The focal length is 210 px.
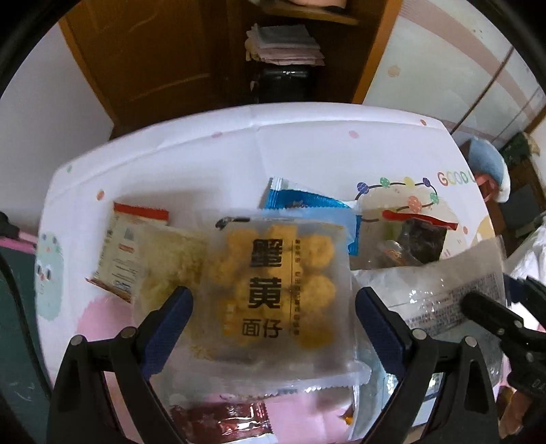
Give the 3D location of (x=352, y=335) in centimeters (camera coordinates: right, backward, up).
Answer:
(4.1, -9.2, -5.2)

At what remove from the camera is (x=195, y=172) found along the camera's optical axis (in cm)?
18.2

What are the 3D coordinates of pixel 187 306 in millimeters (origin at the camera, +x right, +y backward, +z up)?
(-43, -96, -38)

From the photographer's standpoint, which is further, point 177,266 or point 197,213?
point 197,213

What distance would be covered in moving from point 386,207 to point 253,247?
13.8 cm

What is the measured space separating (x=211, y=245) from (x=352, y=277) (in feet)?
0.27

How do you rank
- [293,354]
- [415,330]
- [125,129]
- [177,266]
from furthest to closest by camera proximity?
[125,129] → [177,266] → [293,354] → [415,330]

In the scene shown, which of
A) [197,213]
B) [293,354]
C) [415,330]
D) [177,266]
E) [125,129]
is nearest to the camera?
[415,330]

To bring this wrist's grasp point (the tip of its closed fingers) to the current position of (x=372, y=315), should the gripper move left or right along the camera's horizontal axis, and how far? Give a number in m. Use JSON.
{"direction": "right", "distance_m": 0.046}

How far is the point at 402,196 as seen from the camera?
0.596 feet

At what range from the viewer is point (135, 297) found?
4.28 inches

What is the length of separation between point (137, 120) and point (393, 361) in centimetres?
158.9

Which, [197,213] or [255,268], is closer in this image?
[255,268]

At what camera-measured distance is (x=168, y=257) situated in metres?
0.12

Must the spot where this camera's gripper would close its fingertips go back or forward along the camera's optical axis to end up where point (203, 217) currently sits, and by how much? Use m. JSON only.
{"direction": "forward", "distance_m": 0.038}

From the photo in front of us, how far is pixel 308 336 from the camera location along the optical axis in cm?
9.1

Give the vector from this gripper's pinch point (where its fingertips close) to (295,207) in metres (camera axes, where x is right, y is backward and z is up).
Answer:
(0.018, -0.022, 0.052)

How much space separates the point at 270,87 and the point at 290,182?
2.627ft

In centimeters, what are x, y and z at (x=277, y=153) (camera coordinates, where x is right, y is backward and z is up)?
(0.6, -19.0, 7.4)

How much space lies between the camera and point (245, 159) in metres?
0.19

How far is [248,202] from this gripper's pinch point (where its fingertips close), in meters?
0.07

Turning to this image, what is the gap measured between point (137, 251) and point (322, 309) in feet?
0.48

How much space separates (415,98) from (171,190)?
94.1cm

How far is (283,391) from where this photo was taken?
0.08 metres

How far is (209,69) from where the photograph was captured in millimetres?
896

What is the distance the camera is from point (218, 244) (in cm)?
11.8

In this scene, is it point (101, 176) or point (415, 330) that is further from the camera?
point (101, 176)
